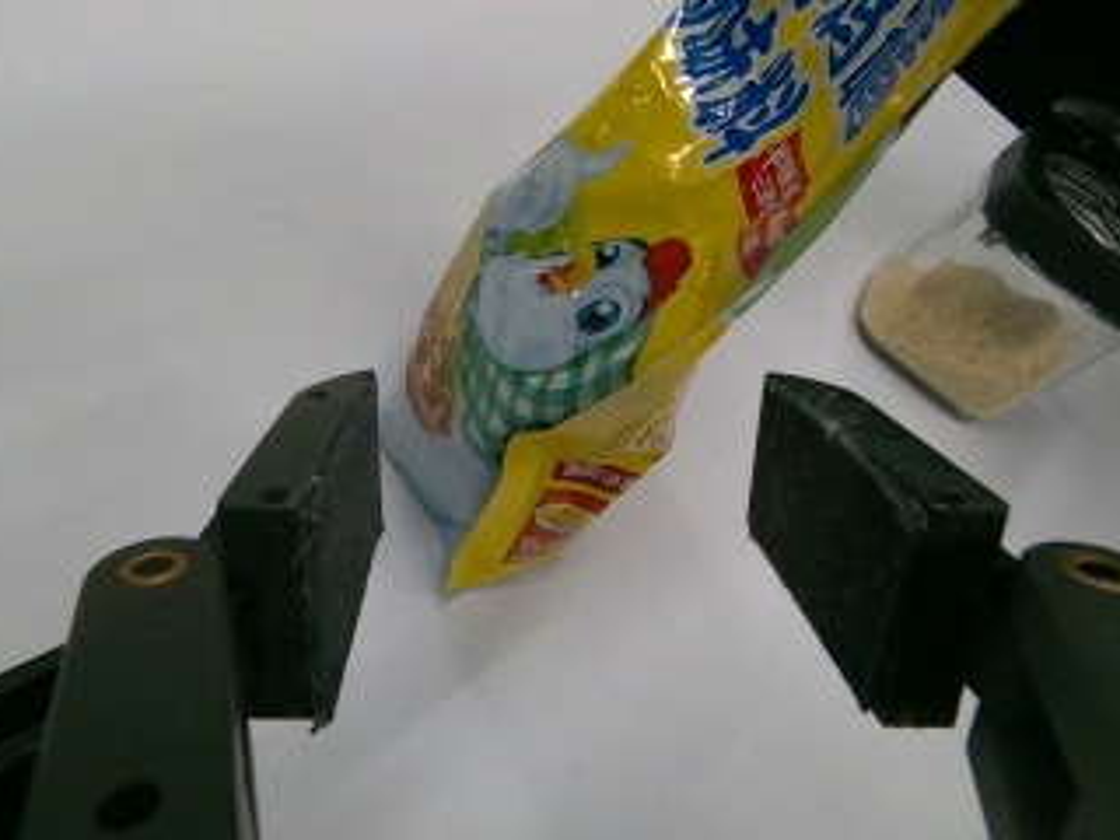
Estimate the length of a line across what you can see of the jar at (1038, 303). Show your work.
Actual size: about 7.4 cm
Endpoints: (955, 204), (1088, 362)
Apparent size = sqrt((1088 - 955)^2 + (362 - 204)^2) = 207 px
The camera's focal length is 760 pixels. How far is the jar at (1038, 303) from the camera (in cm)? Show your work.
Depth = focal length * actual size / apparent size = 760 * 7.4 / 207 = 27.2 cm
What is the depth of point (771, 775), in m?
0.198
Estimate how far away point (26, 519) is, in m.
0.162
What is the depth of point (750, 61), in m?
0.139
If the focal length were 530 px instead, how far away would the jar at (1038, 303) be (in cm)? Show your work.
Depth = focal length * actual size / apparent size = 530 * 7.4 / 207 = 18.9 cm
